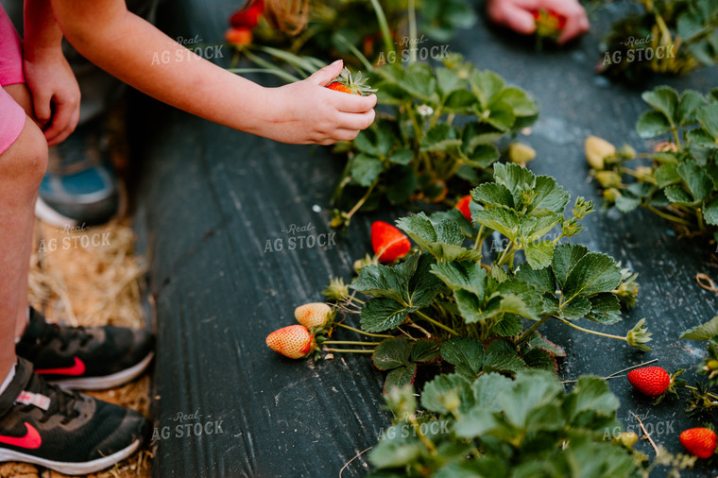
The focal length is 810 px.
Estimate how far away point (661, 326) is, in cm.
86.8
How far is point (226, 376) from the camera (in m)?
0.896
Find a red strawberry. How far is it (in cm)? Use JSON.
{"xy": [350, 84], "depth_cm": 80.8}
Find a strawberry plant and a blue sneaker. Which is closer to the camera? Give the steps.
Strawberry plant: pixel (481, 291), depth ≈ 74.5 cm
Blue sneaker: pixel (78, 181), depth ≈ 123.9 cm
Compare the depths: 74.5 < 123.9
Closer: strawberry plant
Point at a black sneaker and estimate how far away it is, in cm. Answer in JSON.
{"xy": [85, 353], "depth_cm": 96.1}
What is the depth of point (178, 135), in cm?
118.9
